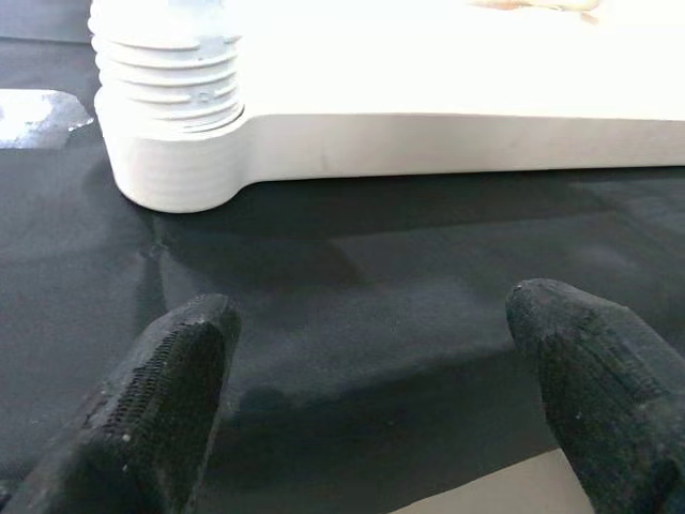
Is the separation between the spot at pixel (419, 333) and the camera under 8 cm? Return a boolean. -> false
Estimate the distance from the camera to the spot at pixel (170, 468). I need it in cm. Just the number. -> 6.7
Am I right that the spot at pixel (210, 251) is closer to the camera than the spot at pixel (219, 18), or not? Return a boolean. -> false
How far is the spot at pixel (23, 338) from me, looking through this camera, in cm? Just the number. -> 12.7
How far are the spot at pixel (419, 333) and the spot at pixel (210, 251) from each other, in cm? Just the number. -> 8.4
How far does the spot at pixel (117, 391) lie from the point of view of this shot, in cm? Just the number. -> 6.5
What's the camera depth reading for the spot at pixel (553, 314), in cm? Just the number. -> 8.4
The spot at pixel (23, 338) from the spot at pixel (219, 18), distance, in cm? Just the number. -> 11.2
